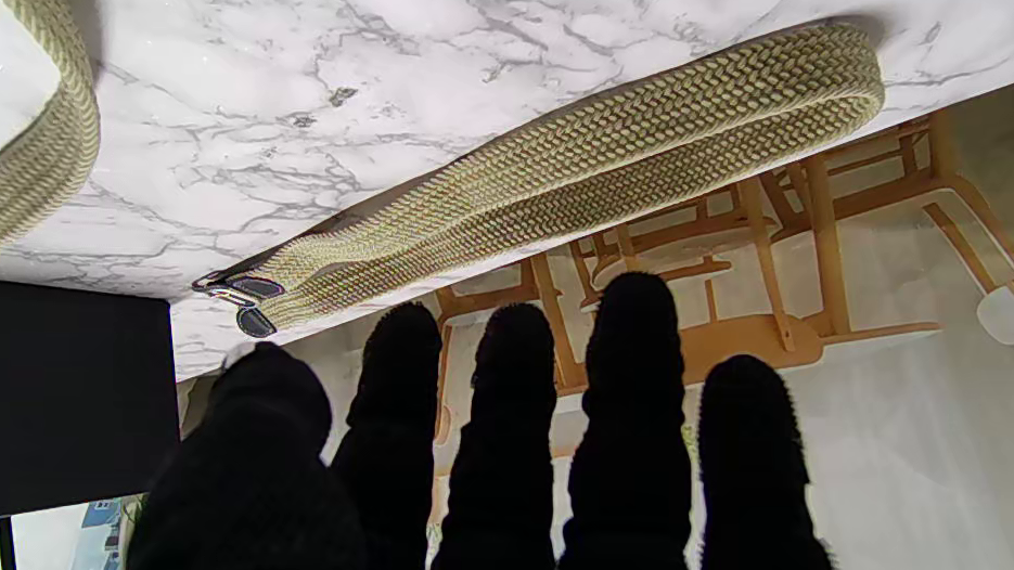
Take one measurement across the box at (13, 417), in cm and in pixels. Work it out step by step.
True size ~ 14.4 cm
Edges: (2, 282), (22, 513)
Size in the image = sqrt((22 - 2)**2 + (513 - 282)**2) = 232 px
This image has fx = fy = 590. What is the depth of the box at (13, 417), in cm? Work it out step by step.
Depth = focal length * true size / size in the image = 590 * 14.4 / 232 = 36.6 cm
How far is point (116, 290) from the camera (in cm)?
42.4
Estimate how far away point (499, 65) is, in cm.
24.4
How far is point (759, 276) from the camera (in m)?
0.583
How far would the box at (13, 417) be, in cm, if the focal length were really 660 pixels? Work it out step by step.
Depth = focal length * true size / size in the image = 660 * 14.4 / 232 = 41.0 cm
